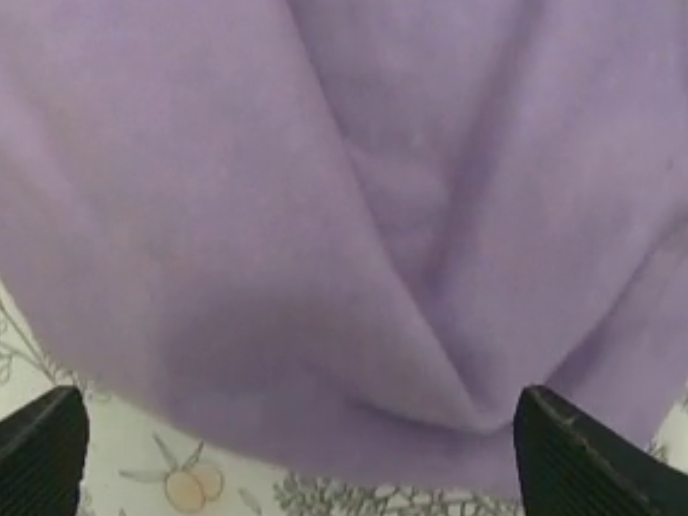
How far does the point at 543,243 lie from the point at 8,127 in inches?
4.27

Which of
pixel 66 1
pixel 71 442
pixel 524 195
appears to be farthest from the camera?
pixel 524 195

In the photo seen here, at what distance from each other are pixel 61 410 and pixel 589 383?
4.63 inches

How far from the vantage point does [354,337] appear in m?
0.181

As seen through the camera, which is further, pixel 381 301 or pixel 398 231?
pixel 398 231

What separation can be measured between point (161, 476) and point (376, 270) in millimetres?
85

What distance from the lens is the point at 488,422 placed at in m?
0.196

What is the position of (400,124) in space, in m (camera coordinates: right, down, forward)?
(0.012, -0.028, 0.202)

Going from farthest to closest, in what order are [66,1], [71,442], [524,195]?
[524,195] > [66,1] > [71,442]

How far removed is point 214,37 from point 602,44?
82mm

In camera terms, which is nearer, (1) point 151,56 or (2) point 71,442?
(2) point 71,442

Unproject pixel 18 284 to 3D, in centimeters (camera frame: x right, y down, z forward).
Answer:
(-7.0, 0.6, 20.1)

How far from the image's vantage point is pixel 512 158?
0.195 metres

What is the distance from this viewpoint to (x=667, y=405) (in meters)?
0.204

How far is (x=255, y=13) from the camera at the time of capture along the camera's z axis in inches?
6.47

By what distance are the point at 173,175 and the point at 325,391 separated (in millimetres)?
56

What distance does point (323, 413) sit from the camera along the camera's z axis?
0.198 meters

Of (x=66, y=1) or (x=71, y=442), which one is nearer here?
(x=71, y=442)

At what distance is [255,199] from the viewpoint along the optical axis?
17.0 cm

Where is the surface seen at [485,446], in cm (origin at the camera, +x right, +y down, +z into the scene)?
(3.0, 4.0, 20.2)

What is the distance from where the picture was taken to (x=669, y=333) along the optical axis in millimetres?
202

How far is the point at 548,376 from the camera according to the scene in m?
0.200

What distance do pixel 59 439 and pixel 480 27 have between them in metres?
0.121
